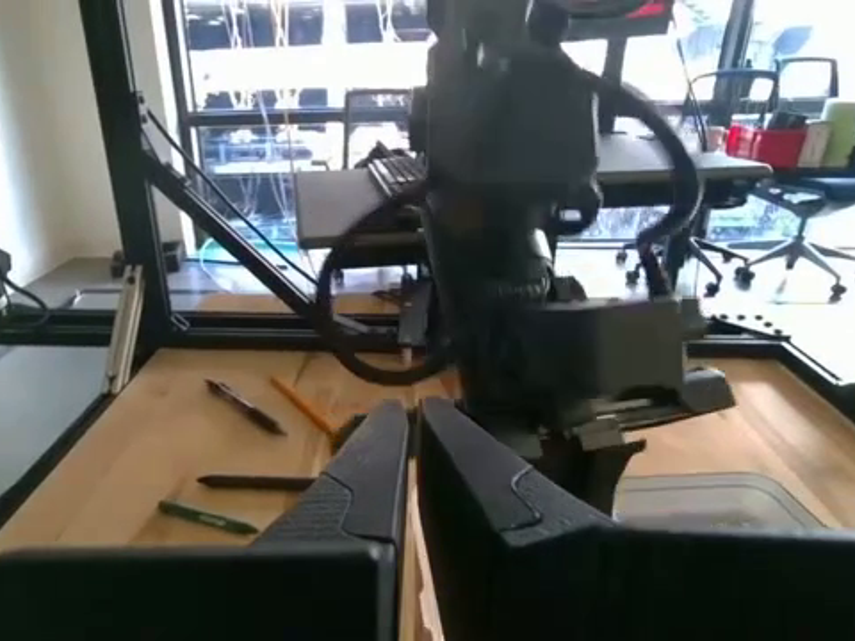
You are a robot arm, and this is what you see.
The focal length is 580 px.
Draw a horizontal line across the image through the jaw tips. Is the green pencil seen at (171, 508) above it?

no

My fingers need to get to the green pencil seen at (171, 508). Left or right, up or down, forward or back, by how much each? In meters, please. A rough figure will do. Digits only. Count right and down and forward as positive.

[-0.15, 0.24, 0.28]

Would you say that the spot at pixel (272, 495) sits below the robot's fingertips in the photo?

yes

